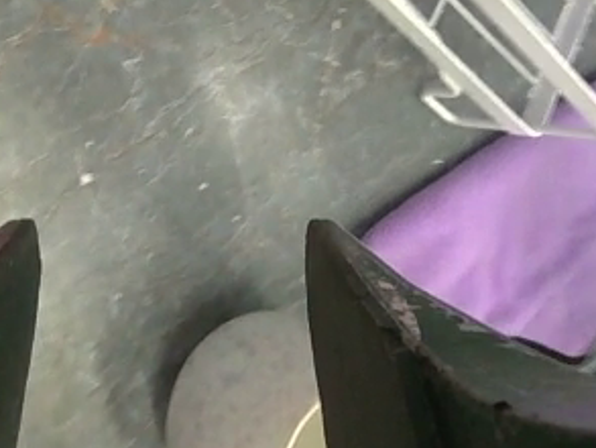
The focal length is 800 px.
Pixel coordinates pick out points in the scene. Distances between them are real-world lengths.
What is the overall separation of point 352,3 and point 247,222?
126 mm

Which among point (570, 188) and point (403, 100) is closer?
point (403, 100)

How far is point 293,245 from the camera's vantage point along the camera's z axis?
41.2cm

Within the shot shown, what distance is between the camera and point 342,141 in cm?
42.1

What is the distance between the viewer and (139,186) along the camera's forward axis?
34.6 centimetres

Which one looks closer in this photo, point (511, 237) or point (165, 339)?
point (165, 339)

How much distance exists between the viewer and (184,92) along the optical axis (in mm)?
352

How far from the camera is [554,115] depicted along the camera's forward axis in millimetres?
518

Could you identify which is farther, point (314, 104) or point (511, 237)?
point (511, 237)

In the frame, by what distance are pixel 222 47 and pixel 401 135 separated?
13.0 centimetres

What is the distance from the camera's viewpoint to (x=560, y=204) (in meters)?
0.545

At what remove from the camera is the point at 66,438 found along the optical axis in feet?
1.144

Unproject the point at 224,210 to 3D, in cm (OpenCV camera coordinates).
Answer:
(-3.5, -0.7, 38.0)

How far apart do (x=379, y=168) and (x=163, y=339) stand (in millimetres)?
152

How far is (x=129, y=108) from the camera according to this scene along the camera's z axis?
1.100 ft

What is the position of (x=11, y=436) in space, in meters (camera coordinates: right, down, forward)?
(-0.044, 0.033, 0.122)

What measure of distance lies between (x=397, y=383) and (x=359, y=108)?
1.125 feet

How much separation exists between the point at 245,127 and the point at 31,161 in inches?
4.25

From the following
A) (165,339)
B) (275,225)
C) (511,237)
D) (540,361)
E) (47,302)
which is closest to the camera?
(540,361)

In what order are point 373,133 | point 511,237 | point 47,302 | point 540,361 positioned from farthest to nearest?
point 511,237 → point 373,133 → point 47,302 → point 540,361

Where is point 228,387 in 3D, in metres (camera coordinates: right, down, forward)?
(-0.029, 0.066, 0.335)

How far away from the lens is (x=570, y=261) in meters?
0.560

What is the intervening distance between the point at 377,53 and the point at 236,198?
11.3 cm
